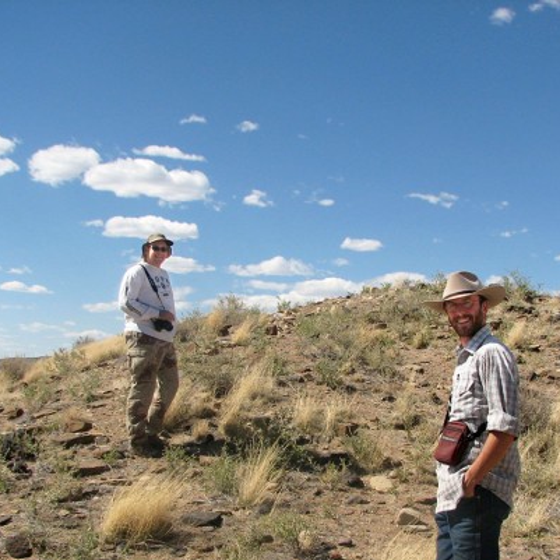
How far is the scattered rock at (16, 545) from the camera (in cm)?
502.3
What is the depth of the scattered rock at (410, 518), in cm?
595.7
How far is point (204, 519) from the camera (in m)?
5.648
